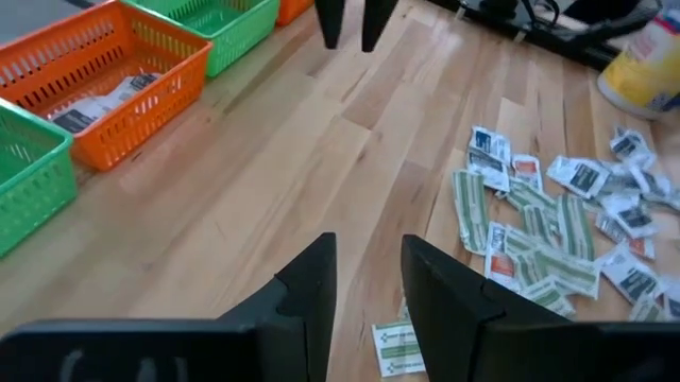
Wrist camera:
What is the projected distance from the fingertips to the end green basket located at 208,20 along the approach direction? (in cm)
37.5 cm
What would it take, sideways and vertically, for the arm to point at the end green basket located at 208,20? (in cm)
Left 17.7 cm / up 11.3 cm
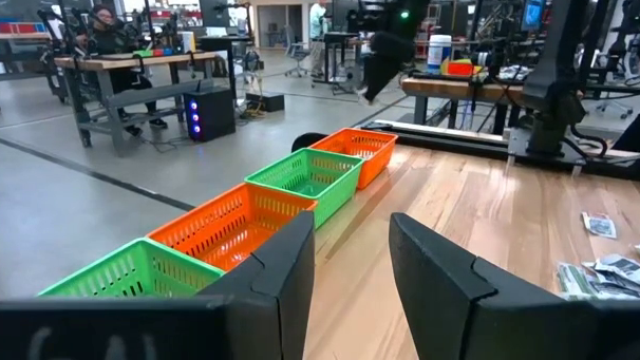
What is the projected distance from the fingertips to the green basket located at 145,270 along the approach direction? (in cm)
17.4 cm
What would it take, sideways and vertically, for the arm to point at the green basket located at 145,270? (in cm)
Left 18.2 cm / down 14.1 cm
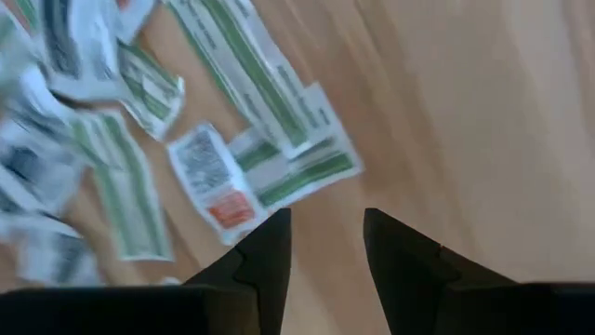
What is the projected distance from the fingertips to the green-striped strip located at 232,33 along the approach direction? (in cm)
4.4 cm
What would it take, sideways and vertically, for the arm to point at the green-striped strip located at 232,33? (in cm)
Left 4.0 cm / up 6.4 cm
